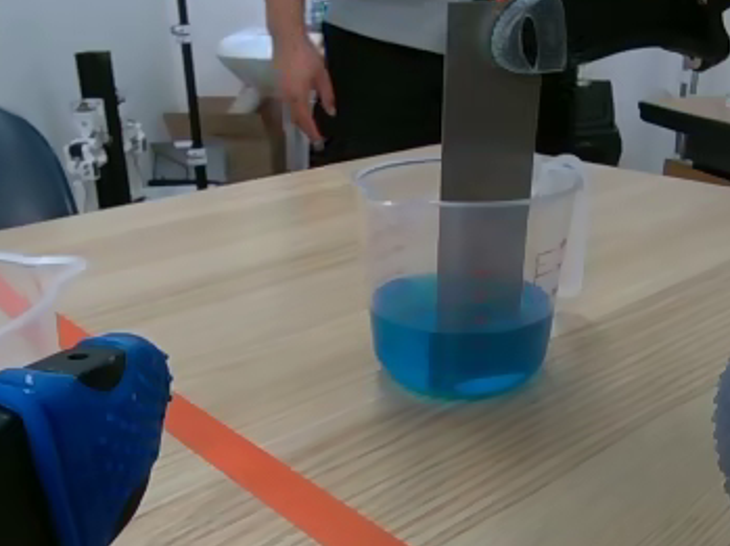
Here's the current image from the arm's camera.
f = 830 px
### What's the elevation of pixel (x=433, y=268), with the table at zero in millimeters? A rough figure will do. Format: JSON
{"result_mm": 59}

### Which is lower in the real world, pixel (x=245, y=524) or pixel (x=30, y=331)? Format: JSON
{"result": "pixel (x=245, y=524)"}

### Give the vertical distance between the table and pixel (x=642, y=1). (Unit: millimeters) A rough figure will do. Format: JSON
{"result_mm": 152}

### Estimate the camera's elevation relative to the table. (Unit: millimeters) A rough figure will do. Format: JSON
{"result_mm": 160}

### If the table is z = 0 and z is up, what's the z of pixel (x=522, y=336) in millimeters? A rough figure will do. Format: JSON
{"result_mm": 28}

